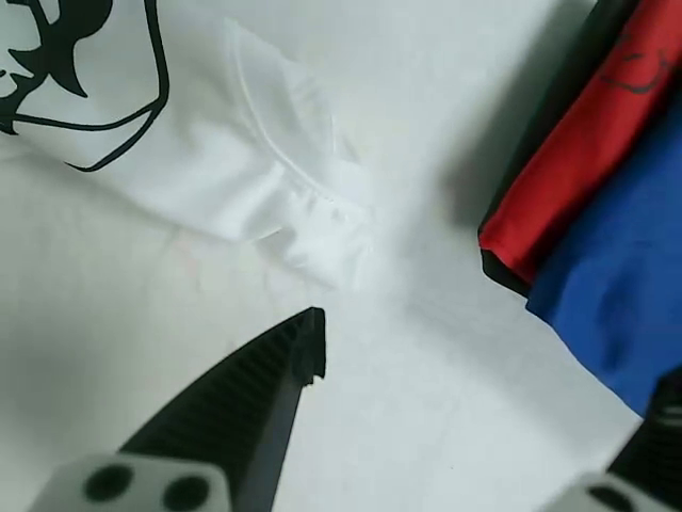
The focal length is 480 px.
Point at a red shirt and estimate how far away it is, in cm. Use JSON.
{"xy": [575, 161], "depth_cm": 19.9}
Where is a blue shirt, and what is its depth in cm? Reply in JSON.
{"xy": [623, 288], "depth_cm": 18.9}
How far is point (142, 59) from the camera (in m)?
0.229
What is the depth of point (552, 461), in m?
0.279
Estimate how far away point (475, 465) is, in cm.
27.7
